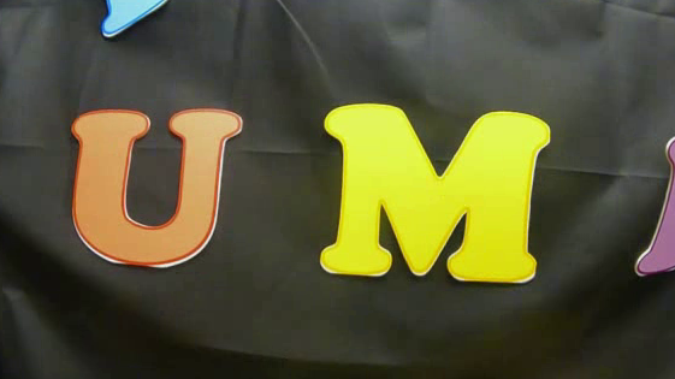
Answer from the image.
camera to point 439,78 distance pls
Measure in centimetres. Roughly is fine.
55 cm
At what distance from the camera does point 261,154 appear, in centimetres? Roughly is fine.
58 cm
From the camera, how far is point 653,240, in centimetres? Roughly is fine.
51 cm
